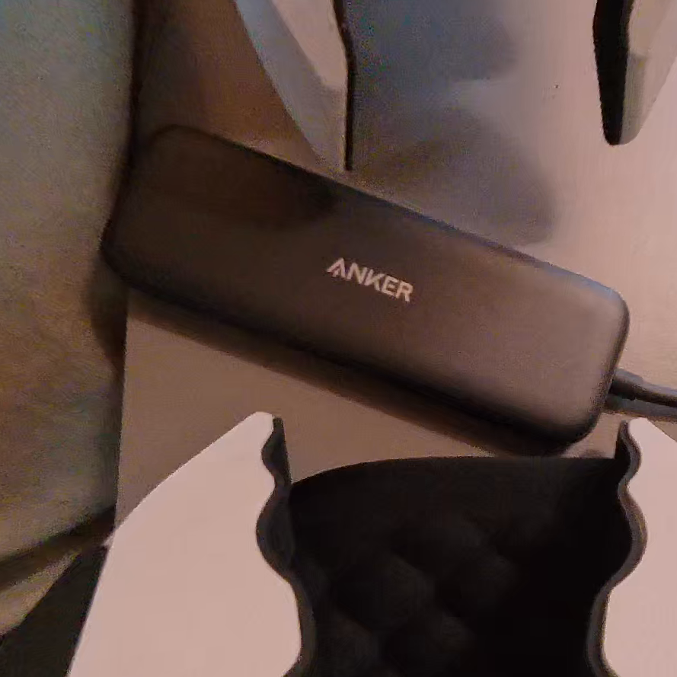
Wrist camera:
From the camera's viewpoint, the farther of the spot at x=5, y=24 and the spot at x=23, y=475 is the spot at x=23, y=475.
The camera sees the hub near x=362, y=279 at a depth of 148 millimeters.
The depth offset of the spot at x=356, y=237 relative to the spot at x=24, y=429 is -25 millimeters.
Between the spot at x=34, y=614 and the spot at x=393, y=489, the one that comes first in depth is the spot at x=34, y=614.
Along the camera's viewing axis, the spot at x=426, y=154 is 166 millimeters out.
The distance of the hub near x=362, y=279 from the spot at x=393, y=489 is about 50 millimeters.
